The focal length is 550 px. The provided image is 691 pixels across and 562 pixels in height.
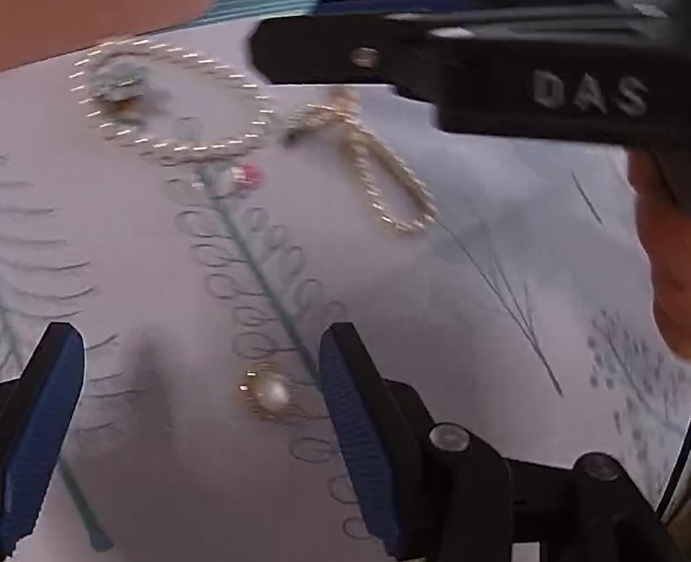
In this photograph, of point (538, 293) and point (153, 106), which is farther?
point (538, 293)

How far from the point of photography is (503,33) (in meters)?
0.090

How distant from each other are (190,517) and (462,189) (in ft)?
0.575

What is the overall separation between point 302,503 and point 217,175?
12.1 centimetres

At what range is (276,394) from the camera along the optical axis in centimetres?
17.3

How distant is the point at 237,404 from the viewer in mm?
167

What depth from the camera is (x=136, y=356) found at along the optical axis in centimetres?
15.9

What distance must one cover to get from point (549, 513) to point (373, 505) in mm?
30

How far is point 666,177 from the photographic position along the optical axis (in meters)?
0.130

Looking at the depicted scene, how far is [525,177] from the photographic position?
265 millimetres

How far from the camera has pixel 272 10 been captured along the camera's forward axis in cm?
24.6

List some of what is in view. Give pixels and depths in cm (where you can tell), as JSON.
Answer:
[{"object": "pearl strand", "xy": [385, 178]}, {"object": "pink tray", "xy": [40, 19], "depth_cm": 16.5}, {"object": "blue flower charm", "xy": [119, 82], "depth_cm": 19.5}, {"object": "small pearl ring", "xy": [265, 395]}]

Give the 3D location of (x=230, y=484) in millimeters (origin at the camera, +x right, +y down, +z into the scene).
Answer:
(-32, 63, 157)

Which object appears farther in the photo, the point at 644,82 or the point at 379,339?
the point at 379,339

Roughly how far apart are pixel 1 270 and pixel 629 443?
0.272 meters

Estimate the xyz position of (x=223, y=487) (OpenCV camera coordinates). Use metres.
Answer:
(-0.034, 0.064, 0.155)

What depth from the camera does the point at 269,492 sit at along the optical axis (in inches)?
6.32

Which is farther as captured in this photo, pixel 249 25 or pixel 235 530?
pixel 249 25
